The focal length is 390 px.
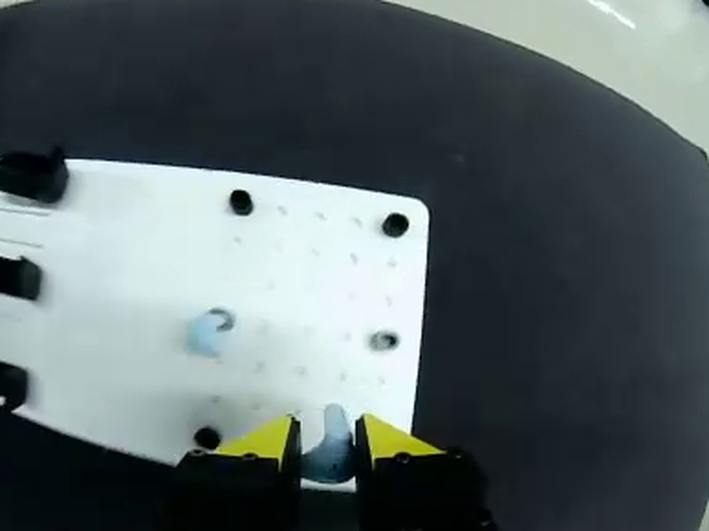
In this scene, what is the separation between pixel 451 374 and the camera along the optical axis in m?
0.199

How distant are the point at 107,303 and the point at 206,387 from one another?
70 millimetres

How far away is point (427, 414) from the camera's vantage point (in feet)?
0.628

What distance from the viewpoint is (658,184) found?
26.6cm

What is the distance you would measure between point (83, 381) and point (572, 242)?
1.009 feet

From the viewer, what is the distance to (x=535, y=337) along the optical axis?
212 millimetres

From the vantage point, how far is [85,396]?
0.524 feet

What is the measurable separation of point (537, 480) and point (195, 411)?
0.662 feet

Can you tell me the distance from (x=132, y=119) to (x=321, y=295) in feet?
0.532

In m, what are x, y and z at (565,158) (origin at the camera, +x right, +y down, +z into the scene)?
(0.155, -0.080, 0.249)

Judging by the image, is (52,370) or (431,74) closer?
(52,370)

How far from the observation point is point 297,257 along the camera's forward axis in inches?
7.71

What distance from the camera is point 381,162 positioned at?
0.220 metres

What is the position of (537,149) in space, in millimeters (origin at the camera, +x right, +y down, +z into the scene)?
(130, -83, 245)

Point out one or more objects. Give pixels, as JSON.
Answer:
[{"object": "small pale earbud", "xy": [325, 453]}]

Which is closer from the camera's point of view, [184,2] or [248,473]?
[248,473]

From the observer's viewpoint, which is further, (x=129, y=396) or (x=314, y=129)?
(x=314, y=129)

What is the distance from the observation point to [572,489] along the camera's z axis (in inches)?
7.61
